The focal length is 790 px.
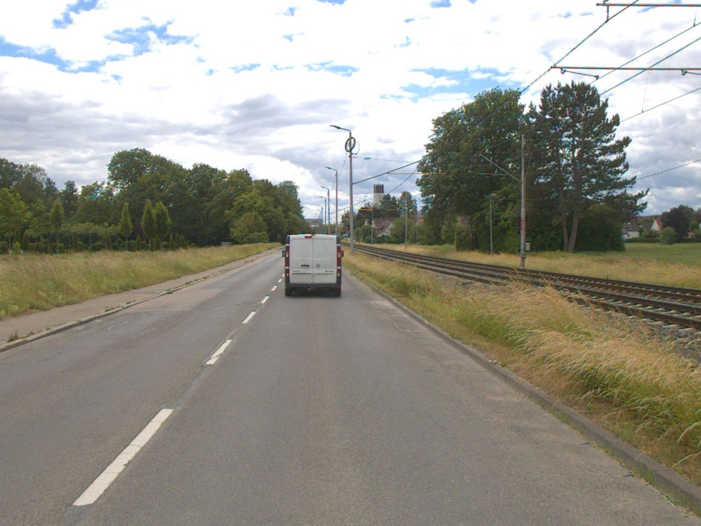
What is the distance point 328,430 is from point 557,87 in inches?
2943

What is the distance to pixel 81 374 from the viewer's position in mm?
10133

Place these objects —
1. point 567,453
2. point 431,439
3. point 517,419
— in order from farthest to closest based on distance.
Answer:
point 517,419
point 431,439
point 567,453

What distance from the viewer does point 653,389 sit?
6.64 m

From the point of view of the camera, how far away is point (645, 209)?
242 ft

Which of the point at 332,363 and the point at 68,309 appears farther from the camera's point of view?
the point at 68,309

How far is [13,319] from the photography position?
17.5 metres

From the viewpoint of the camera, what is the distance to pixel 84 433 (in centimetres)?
674

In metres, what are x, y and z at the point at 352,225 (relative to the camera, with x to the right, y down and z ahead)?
(0.11, -2.42, 53.04)

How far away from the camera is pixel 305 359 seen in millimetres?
11290

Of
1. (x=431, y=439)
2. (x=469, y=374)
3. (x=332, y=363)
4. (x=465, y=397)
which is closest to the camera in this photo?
(x=431, y=439)

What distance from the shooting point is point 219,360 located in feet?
36.4

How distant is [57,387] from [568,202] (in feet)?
225

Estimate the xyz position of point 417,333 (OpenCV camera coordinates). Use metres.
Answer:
(1.27, 1.27, 15.04)

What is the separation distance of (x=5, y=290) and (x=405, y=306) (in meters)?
10.1

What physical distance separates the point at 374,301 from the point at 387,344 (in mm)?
10269

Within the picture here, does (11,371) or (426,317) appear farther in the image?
(426,317)

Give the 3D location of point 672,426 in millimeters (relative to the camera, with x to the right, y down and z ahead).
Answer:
(2549, 1233, 6338)

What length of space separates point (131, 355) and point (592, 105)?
6994 cm

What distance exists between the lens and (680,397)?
5247 mm

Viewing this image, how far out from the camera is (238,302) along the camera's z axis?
23.5 meters

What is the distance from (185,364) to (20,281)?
12.3 meters

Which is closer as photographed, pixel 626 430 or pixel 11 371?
pixel 626 430
